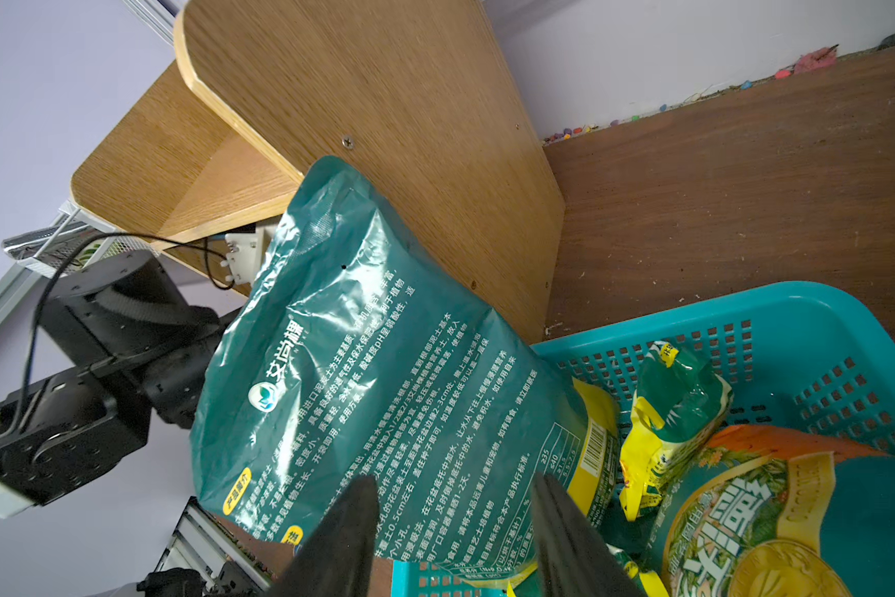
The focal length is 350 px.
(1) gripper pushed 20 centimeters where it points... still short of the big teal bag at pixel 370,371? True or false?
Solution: False
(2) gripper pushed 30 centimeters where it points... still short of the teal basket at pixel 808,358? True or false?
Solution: False
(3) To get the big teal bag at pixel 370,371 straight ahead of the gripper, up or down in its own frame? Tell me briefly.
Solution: The gripper should go down.
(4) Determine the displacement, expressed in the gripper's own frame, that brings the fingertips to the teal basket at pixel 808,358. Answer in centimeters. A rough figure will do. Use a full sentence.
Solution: It's 26 centimeters to the right, 6 centimeters down and 14 centimeters forward in the gripper's frame.
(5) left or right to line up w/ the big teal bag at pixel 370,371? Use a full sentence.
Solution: Compared with the jaws, the big teal bag at pixel 370,371 is off to the left.
